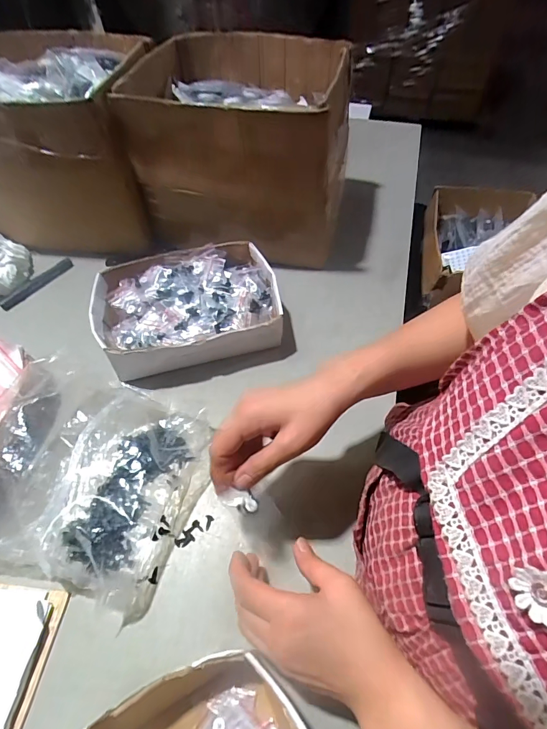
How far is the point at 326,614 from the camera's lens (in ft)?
0.933

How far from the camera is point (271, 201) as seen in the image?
0.600 metres

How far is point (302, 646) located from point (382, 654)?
0.058 metres

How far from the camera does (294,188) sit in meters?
0.574

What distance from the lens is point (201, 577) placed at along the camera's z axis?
0.399m

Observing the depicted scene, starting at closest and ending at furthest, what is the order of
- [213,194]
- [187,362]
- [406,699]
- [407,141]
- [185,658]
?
1. [406,699]
2. [185,658]
3. [187,362]
4. [213,194]
5. [407,141]

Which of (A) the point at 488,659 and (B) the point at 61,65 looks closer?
(A) the point at 488,659

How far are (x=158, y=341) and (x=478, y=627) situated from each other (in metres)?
0.472

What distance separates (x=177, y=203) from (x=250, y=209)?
0.418 ft

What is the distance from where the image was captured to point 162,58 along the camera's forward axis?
26.90 inches

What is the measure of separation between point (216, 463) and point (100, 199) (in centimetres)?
52.7

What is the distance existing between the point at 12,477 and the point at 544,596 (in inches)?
16.46

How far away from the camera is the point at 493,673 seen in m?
0.189

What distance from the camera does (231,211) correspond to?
0.643 m

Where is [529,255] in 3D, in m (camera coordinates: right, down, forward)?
(0.176, -0.075, 0.268)

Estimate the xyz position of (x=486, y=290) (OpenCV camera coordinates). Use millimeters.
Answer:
(169, -58, 309)

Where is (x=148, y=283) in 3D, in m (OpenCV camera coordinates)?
(-0.187, -0.121, 0.593)

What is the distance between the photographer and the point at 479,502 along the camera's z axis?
0.703 feet

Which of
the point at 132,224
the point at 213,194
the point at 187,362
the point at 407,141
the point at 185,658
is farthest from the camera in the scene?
the point at 407,141

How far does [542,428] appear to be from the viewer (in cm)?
19.4

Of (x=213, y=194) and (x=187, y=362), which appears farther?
(x=213, y=194)

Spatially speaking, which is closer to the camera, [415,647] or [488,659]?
[488,659]

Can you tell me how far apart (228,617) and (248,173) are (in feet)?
1.813
